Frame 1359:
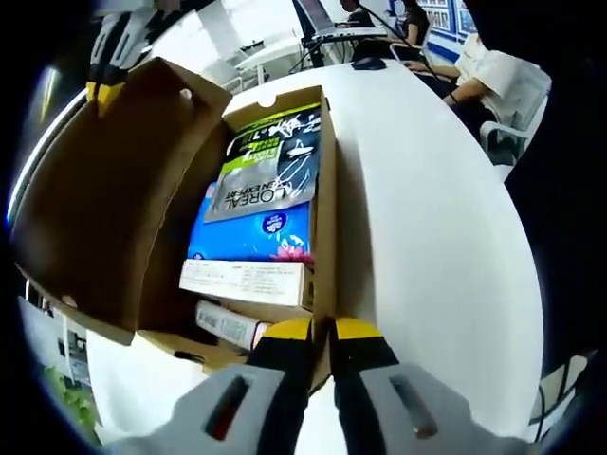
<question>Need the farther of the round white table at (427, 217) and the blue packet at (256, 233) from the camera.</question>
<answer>It's the round white table.</answer>
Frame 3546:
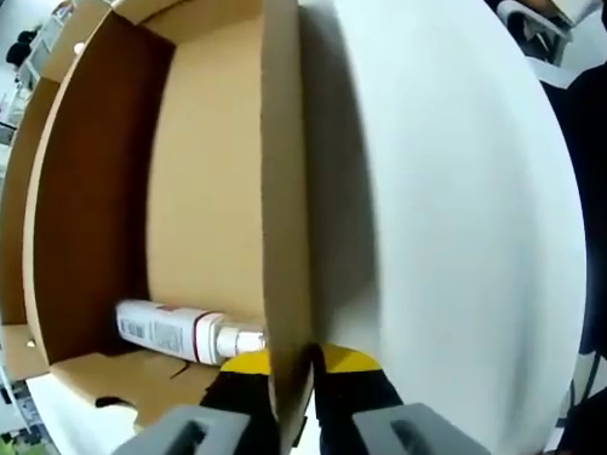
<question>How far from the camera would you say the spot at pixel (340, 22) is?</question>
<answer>16.5 cm or so.</answer>
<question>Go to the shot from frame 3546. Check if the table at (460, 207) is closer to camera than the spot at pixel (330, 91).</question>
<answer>Yep.</answer>
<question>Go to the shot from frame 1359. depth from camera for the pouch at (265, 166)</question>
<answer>Looks like 18.6 cm.</answer>
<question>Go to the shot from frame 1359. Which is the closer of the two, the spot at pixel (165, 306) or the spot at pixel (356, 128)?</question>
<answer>The spot at pixel (165, 306) is closest.</answer>
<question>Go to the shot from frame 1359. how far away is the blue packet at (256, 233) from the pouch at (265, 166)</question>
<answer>Just about 7.1 cm.</answer>
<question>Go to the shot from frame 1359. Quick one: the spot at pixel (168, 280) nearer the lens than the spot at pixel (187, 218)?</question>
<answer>Yep.</answer>
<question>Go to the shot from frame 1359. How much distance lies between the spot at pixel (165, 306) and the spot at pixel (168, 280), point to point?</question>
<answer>About 2.6 cm, straight-line.</answer>
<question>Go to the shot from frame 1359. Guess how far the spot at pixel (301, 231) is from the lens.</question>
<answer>The spot at pixel (301, 231) sits about 14.8 cm away.</answer>
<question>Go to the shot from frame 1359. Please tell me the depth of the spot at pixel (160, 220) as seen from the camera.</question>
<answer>Roughly 15.3 cm.</answer>
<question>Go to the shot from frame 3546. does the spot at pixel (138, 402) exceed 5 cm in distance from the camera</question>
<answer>Yep.</answer>
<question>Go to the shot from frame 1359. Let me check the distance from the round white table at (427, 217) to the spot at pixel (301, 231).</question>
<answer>~12.7 cm</answer>
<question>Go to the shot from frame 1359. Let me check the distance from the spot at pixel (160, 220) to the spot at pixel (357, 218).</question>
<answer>It comes to 20.0 cm.</answer>
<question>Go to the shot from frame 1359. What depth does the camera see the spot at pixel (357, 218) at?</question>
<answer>20.1 cm or so.</answer>
